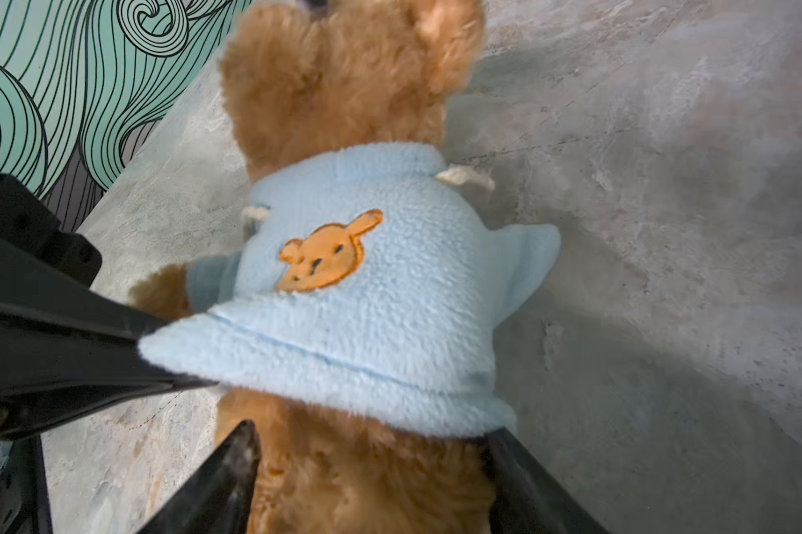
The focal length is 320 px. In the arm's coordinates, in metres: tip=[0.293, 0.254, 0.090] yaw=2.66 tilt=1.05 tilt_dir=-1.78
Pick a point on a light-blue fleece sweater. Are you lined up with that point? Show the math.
Light-blue fleece sweater: at (390, 297)
Spot straight below the gripper: (362, 436)
Gap right in the picture ~ 0.020 m
Gap up in the picture ~ 0.029 m
Picture right, in the arm's axes = (cos(yaw), sin(yaw)) = (cos(2.66), sin(2.66)) = (-0.886, 0.463)
Picture up, in the arm's axes = (-sin(yaw), cos(yaw)) = (-0.463, -0.886)
Move = gap right * picture right + gap up * picture up = 0.020 * (-0.886, 0.463) + 0.029 * (-0.463, -0.886) = (-0.031, -0.016) m
Target = tip + move = (0.293, 0.254) + (-0.031, -0.016) = (0.262, 0.238) m
Length of the move = sqrt((-0.031)**2 + (-0.016)**2) = 0.035 m
Lined up (within 0.02 m)? 0.035 >= 0.02, so no
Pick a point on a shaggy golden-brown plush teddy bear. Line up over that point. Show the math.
Shaggy golden-brown plush teddy bear: at (331, 78)
Spot straight below the gripper: (362, 436)
Gap right in the picture ~ 0.001 m
Gap up in the picture ~ 0.120 m
Picture right, in the arm's axes = (cos(yaw), sin(yaw)) = (cos(2.66), sin(2.66)) = (-0.886, 0.463)
Picture up, in the arm's axes = (-sin(yaw), cos(yaw)) = (-0.463, -0.886)
Move = gap right * picture right + gap up * picture up = 0.001 * (-0.886, 0.463) + 0.120 * (-0.463, -0.886) = (-0.056, -0.106) m
Target = tip + move = (0.293, 0.254) + (-0.056, -0.106) = (0.237, 0.148) m
Length of the move = sqrt((-0.056)**2 + (-0.106)**2) = 0.120 m
Already lined up (within 0.02 m)? 0.120 >= 0.02, so no
